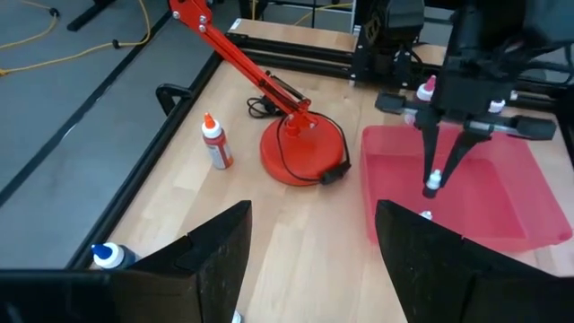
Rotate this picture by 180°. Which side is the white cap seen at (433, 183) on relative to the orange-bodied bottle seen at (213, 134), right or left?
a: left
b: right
a: left

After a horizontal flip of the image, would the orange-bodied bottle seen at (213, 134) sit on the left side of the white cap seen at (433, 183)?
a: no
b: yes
a: no

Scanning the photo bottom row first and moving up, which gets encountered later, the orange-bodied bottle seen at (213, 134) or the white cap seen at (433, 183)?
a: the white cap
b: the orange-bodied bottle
b: the orange-bodied bottle

